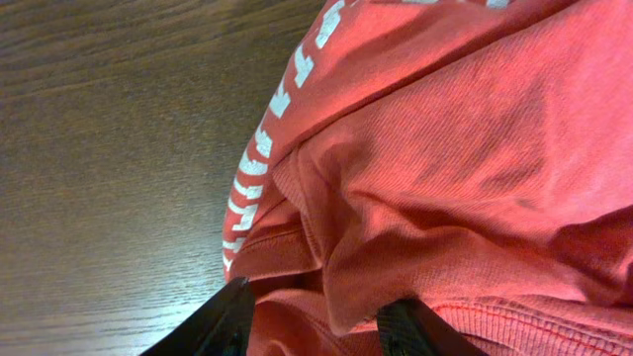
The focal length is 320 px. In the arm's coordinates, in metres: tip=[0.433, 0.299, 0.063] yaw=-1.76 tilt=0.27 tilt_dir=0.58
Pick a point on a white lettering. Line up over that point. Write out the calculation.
White lettering: pixel (259, 169)
Spot straight below the gripper: (340, 214)
Gap right in the image ≈ -0.026 m
Gap up in the image ≈ 0.031 m
Image right, in the arm's axes = (cos(yaw), sin(yaw)) = (cos(-1.76), sin(-1.76)) = (-0.188, -0.982)
Image up, in the arm's axes = (-sin(yaw), cos(yaw)) = (0.982, -0.188)
Move = gap right · image right + gap up · image up = -0.026 · (-0.188, -0.982) + 0.031 · (0.982, -0.188) = (0.035, 0.020) m
Goal = tip + move = (0.433, 0.299) + (0.035, 0.020) = (0.468, 0.319) m
Length of the move = √(0.035² + 0.020²) = 0.040 m
Lined up already (within 0.02 m)? 0.040 ≥ 0.02, so no
